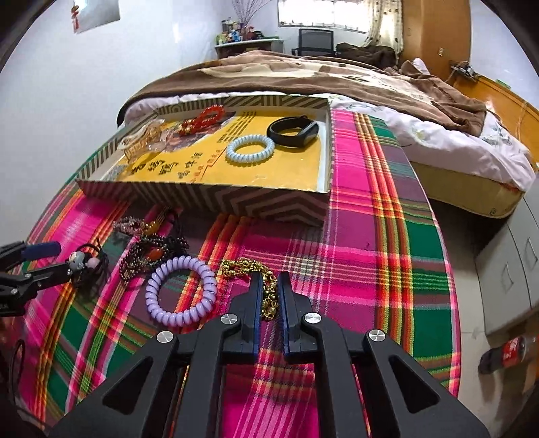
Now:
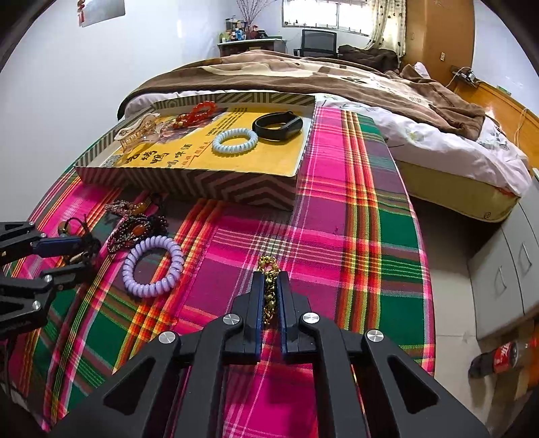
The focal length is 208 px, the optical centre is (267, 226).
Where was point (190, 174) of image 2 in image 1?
[209, 189]
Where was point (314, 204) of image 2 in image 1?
[343, 217]
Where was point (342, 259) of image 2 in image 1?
[376, 276]
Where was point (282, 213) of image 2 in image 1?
[311, 229]
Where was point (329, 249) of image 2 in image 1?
[363, 266]
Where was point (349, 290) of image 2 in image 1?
[385, 308]
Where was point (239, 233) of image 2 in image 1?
[268, 254]
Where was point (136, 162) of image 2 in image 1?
[142, 173]
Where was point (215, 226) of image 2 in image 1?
[241, 247]
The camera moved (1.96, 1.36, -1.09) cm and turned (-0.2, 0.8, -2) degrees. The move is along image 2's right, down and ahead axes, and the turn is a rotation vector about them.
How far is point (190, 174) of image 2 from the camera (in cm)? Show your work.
In image 1: (209, 189)
Lens distortion: too large to triangulate
Estimated depth ≈ 15.7 cm
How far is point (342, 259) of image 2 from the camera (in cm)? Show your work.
In image 1: (376, 276)
Lens distortion: too large to triangulate
Estimated depth ≈ 13.8 cm
